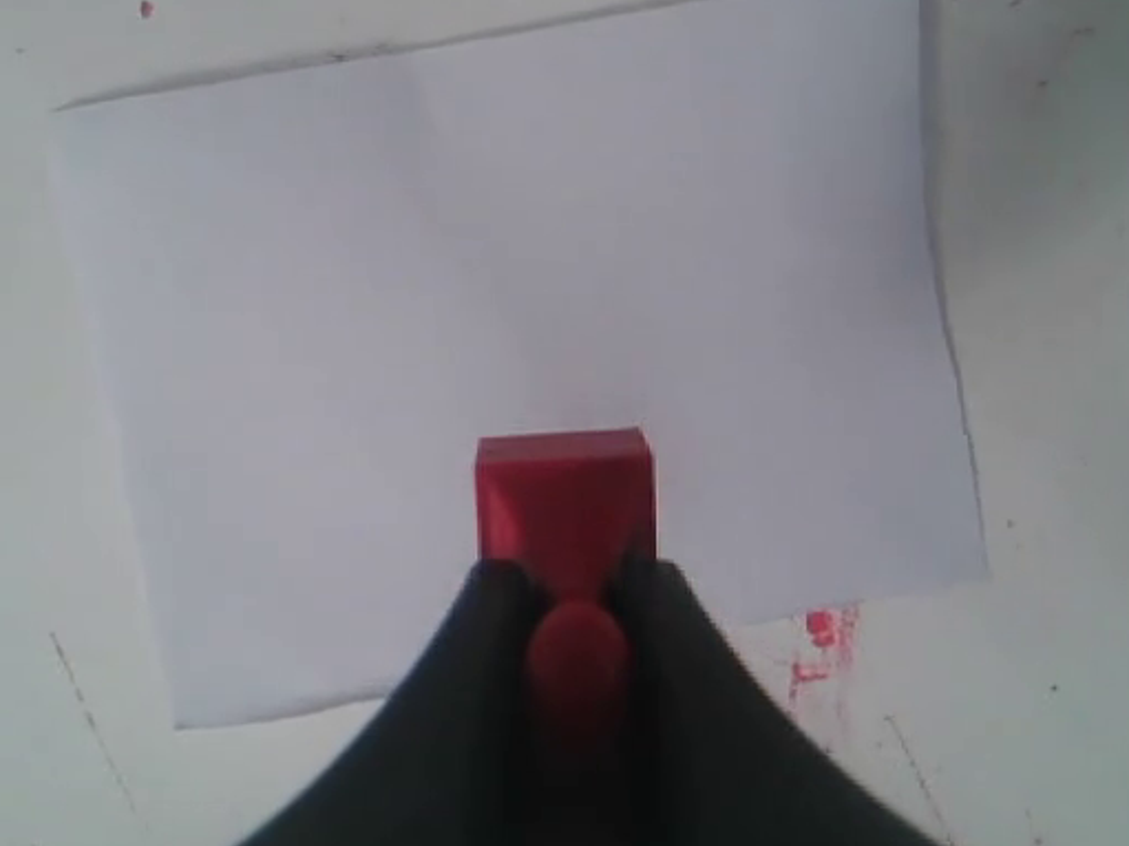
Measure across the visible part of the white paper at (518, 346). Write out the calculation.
True size ~ 14.1 cm
Opposite edges: (116, 415), (939, 276)
Size in pixels = sqrt((939 - 116)**2 + (415 - 276)**2) = 835 px
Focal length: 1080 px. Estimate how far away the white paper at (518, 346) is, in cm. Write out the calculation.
Distance from the camera = focal length * true size / size in pixels = 1080 * 14.1 / 835 = 18.2 cm
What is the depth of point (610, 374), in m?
0.185
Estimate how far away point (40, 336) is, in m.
0.183
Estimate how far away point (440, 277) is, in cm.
18.3
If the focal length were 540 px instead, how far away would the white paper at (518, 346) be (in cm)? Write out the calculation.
Distance from the camera = focal length * true size / size in pixels = 540 * 14.1 / 835 = 9.1 cm
